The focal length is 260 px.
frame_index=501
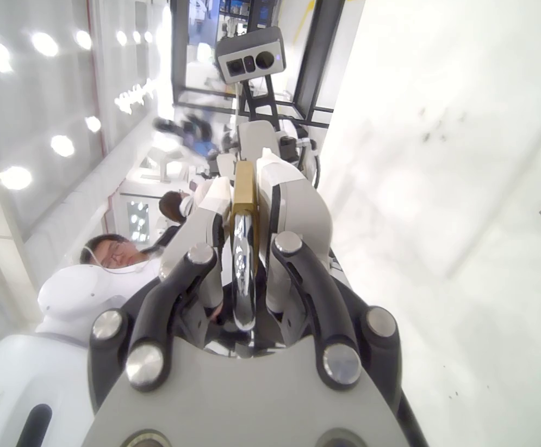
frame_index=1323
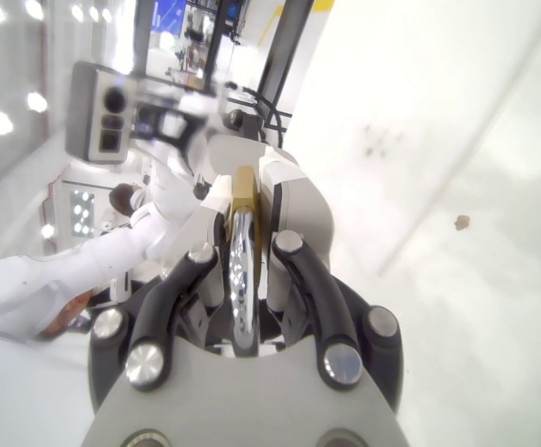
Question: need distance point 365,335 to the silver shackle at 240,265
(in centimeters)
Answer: Just about 4.2 centimetres.

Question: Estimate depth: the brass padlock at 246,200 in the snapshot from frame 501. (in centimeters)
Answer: About 11.0 centimetres from the camera.

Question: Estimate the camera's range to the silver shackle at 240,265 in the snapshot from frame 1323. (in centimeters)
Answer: About 9.2 centimetres.

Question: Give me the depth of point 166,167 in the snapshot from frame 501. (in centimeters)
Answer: Its depth is about 482.7 centimetres.

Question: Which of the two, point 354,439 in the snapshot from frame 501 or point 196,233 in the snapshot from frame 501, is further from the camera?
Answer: Point 196,233 in the snapshot from frame 501, I'd say.

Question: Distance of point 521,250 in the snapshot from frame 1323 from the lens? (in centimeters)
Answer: Roughly 18.7 centimetres.

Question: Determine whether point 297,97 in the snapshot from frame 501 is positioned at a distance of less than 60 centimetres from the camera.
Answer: No.

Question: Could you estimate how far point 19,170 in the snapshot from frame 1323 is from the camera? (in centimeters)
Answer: I'd estimate 353.9 centimetres.

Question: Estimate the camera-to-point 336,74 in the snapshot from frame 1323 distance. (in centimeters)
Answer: About 40.5 centimetres from the camera.

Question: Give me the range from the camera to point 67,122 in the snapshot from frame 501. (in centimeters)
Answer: It's 360.3 centimetres away.

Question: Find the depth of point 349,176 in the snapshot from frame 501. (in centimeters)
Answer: Somewhere near 45.3 centimetres.

